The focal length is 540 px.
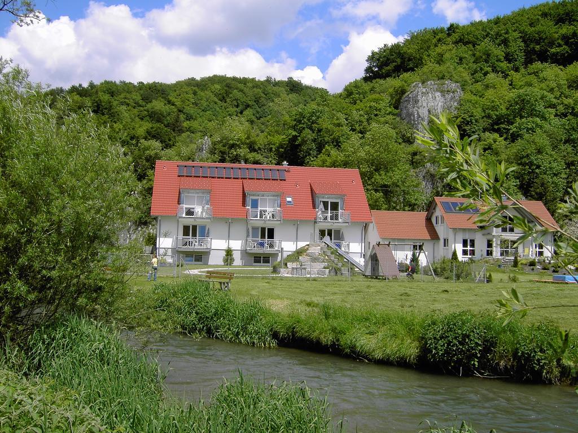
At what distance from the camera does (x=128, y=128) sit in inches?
2643

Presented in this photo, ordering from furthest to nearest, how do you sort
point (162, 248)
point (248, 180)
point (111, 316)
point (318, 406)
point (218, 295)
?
point (248, 180)
point (162, 248)
point (218, 295)
point (111, 316)
point (318, 406)

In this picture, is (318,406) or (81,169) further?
(81,169)

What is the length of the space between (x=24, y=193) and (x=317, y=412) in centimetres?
645

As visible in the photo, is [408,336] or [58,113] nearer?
[58,113]

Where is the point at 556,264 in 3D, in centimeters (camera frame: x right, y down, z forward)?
(200, 36, 401)

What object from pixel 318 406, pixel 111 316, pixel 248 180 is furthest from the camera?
pixel 248 180

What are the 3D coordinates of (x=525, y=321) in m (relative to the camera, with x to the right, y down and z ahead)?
(6.60, 2.92, 14.97)

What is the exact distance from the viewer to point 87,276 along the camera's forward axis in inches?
407

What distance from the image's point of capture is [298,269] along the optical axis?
1272 inches

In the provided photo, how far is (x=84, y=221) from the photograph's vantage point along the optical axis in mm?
9922

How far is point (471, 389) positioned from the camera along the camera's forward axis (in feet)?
39.7

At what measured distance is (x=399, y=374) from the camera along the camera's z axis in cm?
1333

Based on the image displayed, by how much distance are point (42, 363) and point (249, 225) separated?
33445mm

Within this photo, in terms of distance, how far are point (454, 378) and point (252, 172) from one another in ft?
111

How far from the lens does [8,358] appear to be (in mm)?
9156

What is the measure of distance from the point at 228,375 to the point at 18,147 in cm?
667

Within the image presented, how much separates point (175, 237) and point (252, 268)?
8169 mm

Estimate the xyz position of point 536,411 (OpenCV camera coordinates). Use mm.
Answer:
(4884, 3848, 10578)

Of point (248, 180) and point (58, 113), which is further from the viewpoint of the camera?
point (248, 180)

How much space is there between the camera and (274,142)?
62719 millimetres

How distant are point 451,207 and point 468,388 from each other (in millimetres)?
34694

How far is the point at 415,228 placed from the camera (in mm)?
46188
